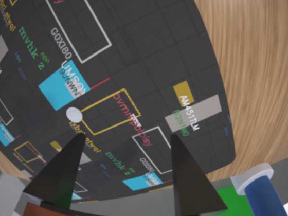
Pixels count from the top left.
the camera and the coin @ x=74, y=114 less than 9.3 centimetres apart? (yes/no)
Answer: no
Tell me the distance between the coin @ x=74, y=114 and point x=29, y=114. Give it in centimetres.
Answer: about 7.5 centimetres
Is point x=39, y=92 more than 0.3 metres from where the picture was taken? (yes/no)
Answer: no
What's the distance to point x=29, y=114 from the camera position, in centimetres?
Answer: about 16.6 centimetres
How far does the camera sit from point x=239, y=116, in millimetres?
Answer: about 165 millimetres
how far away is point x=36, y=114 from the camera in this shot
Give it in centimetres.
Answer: about 16.5 centimetres
